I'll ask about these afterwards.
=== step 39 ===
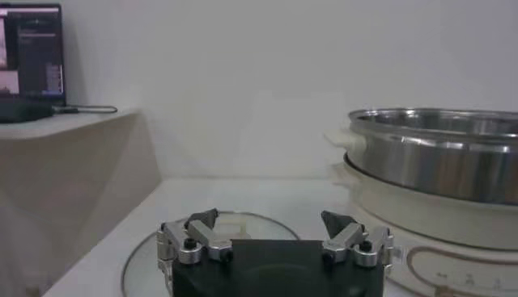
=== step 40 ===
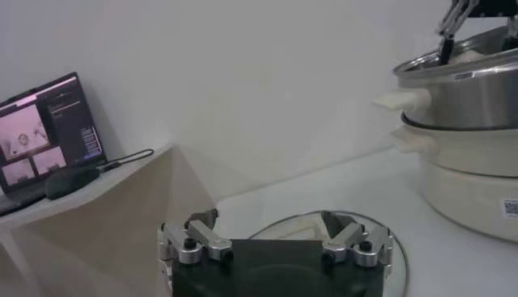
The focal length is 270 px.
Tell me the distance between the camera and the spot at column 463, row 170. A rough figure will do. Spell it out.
thirty-two centimetres
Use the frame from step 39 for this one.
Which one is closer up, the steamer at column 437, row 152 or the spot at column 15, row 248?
the steamer at column 437, row 152
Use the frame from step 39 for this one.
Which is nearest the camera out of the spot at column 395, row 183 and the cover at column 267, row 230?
the spot at column 395, row 183
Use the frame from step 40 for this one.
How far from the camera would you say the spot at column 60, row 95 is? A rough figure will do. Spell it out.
seventy-three centimetres
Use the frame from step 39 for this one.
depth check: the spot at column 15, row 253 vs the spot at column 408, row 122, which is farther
the spot at column 15, row 253
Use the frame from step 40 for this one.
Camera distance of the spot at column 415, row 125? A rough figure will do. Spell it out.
thirty-six centimetres
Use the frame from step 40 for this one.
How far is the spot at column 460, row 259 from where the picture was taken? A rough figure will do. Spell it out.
thirty-two centimetres
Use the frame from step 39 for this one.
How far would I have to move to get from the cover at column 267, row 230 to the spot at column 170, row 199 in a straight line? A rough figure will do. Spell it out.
twenty-seven centimetres
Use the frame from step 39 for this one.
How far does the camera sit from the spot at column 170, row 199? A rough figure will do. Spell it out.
sixty-four centimetres
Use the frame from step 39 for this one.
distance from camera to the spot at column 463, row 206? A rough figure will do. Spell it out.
twenty-nine centimetres
